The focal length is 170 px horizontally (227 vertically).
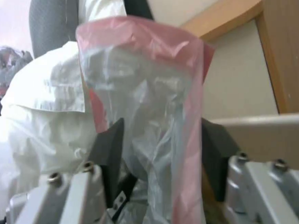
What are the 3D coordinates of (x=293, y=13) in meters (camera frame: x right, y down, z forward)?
(0.350, -0.181, 0.411)

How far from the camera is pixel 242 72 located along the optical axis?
324 mm

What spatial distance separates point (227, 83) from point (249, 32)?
0.092 meters

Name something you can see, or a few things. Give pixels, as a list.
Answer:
- bag (152, 101)

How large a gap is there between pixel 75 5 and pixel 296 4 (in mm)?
729

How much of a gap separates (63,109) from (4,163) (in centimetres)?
15.5

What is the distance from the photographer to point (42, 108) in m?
0.365

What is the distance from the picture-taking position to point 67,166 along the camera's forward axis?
1.401 ft

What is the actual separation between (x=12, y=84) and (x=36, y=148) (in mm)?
193

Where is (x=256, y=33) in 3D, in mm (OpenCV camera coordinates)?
(177, -99, 279)

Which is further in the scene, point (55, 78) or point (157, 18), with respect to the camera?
point (157, 18)

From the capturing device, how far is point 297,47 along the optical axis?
422mm

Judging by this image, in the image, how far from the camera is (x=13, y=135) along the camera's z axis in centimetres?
38.0

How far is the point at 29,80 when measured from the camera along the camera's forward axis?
38.8 centimetres

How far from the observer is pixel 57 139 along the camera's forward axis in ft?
1.367

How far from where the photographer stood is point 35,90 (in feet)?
1.214

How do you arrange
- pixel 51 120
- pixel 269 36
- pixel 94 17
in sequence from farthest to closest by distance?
pixel 94 17 → pixel 51 120 → pixel 269 36

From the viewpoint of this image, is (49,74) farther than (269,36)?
Yes
